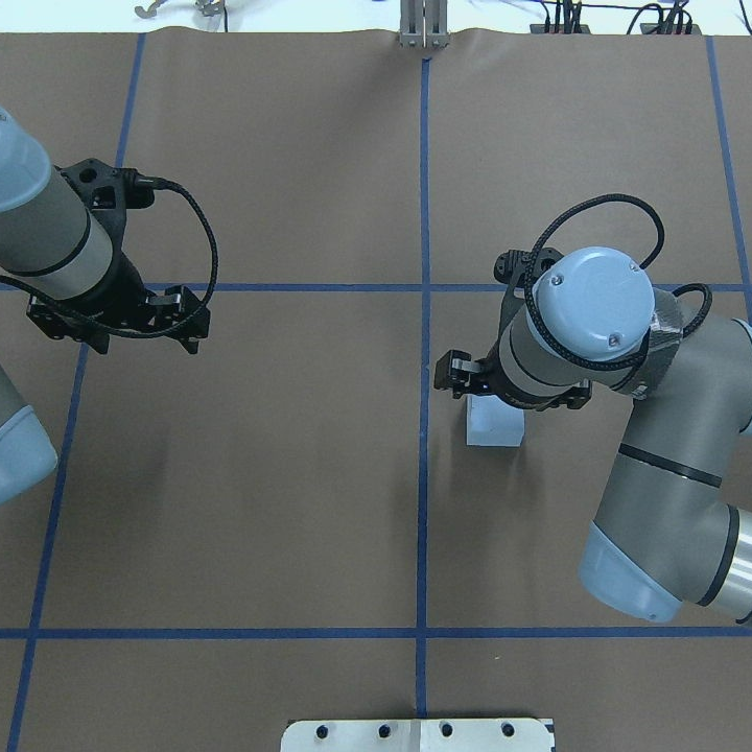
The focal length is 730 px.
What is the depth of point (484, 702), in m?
0.733
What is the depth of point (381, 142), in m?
0.975
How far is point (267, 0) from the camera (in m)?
1.199
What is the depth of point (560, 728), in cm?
72.6
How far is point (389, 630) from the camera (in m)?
0.759
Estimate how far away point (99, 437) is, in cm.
82.6
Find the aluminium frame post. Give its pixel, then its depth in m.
(423, 24), 0.991 m
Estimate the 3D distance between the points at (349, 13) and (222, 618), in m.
0.958
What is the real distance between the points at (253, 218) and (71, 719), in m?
0.593
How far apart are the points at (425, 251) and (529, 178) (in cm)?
17.5
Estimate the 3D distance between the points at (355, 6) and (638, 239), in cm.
64.4
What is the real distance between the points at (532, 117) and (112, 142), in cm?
56.3
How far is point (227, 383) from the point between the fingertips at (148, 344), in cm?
12.7
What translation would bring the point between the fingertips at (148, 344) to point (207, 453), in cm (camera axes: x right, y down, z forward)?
3.4, 12.0, 8.0
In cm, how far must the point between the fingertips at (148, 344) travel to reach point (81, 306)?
16.4
